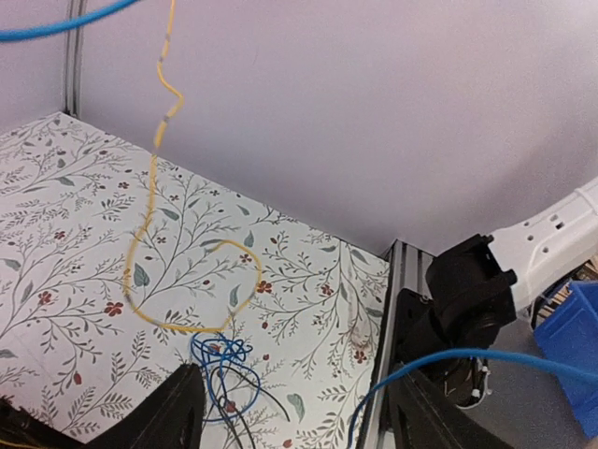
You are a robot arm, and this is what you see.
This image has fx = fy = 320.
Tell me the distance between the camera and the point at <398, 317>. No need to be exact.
About 359 mm
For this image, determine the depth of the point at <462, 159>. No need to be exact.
About 408 mm
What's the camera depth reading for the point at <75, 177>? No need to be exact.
About 384 mm
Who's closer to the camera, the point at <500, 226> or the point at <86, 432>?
The point at <86, 432>
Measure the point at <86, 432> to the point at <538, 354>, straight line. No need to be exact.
About 578 mm
